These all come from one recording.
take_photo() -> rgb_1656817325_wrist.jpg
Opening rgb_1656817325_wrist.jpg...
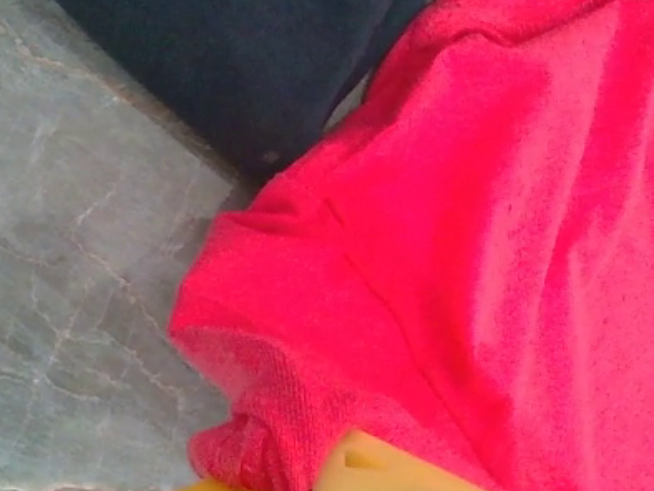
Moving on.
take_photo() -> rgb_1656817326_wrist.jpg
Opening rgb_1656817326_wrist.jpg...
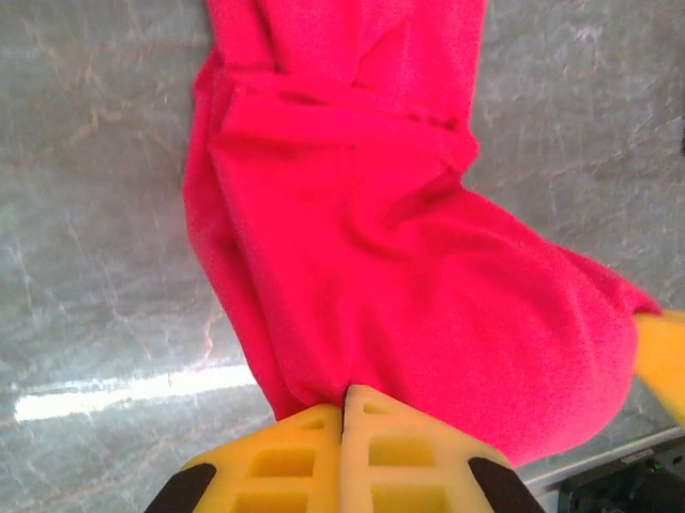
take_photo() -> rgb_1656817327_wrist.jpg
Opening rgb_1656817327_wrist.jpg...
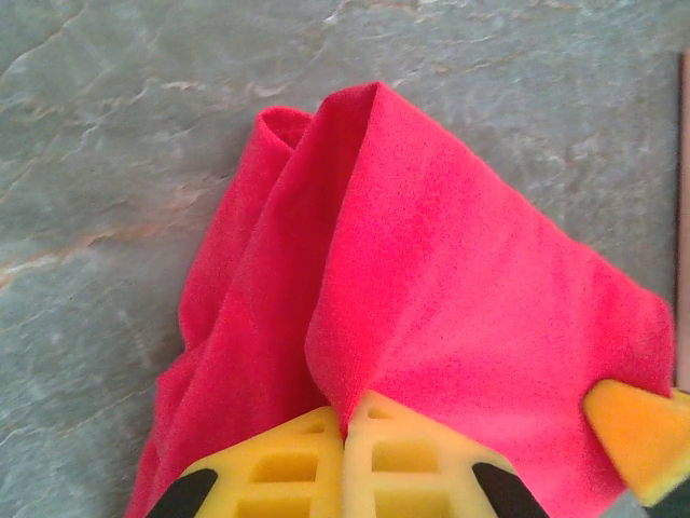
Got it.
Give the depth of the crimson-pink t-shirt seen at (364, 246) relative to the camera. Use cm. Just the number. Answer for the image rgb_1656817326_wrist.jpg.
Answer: 18.0
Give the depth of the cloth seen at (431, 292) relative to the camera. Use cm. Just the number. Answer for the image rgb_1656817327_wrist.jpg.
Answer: 11.0
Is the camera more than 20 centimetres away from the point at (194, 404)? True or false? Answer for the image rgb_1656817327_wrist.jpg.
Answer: False
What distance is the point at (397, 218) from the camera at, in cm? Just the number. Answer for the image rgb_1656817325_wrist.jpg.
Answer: 22.5
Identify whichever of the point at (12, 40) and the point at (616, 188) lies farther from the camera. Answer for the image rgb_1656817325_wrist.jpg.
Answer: point at (616, 188)
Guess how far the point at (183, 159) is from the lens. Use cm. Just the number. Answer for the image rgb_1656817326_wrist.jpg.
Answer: 19.4
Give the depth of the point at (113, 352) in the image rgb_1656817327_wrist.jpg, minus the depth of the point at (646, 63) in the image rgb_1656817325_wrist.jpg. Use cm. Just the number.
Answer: -12.7
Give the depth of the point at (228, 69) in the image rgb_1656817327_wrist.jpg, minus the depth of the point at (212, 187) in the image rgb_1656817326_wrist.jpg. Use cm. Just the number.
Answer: -3.2
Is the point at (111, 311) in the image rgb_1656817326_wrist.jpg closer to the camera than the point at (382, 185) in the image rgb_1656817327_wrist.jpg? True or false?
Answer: False
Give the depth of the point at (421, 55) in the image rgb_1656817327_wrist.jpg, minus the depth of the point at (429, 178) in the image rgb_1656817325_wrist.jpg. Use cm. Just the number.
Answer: -3.3
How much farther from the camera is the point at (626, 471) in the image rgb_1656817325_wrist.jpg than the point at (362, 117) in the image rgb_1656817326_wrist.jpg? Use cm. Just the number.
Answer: 8.0
